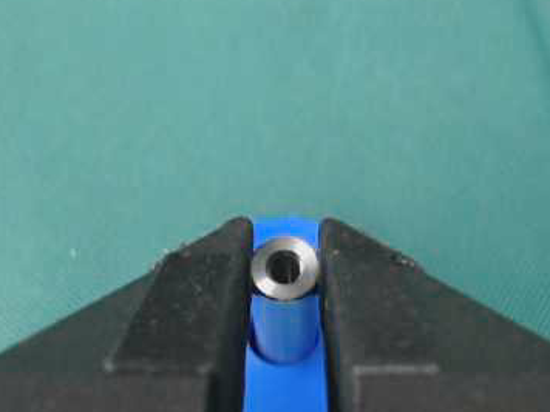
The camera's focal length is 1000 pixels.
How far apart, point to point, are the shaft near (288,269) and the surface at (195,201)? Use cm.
10.7 centimeters

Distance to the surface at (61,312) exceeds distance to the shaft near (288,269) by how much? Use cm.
9.0 centimeters

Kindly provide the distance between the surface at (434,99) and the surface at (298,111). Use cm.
3.6 centimeters

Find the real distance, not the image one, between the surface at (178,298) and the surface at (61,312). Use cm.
13.3 centimeters

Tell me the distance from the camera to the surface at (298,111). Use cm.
26.4 centimeters

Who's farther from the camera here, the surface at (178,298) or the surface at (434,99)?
the surface at (434,99)

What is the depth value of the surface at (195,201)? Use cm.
25.2 centimeters

